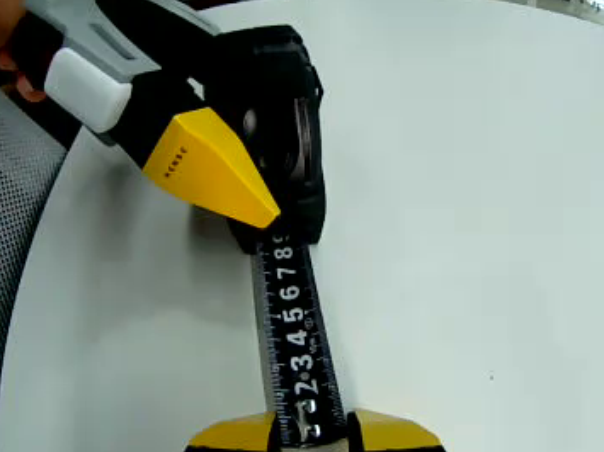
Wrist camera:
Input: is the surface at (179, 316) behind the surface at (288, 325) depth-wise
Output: yes
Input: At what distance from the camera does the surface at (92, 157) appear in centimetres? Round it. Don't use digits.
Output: twenty-three centimetres
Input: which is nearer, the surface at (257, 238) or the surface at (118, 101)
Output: the surface at (118, 101)
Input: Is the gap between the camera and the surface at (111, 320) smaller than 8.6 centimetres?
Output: no
